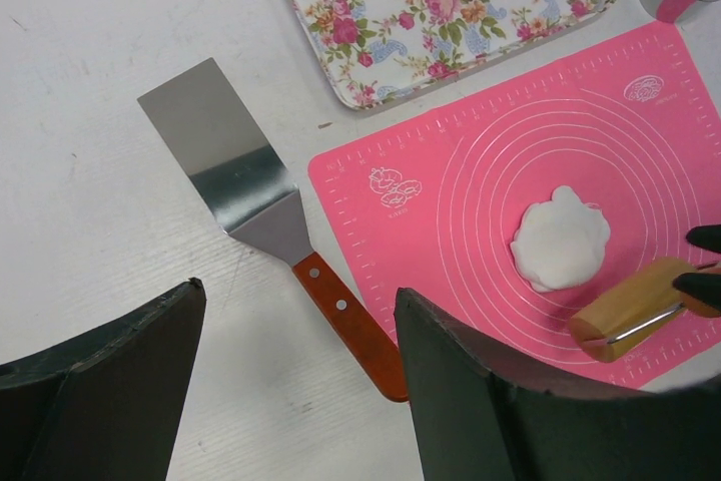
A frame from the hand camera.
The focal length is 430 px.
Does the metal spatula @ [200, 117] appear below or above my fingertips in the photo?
Above
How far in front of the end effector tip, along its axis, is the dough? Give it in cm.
15.6
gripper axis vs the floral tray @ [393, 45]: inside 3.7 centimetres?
No
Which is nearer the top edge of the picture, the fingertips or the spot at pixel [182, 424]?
The fingertips
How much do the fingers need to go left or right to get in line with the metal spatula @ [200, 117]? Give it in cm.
8.9 left
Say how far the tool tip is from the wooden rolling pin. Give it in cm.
30.3
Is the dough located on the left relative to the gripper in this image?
No
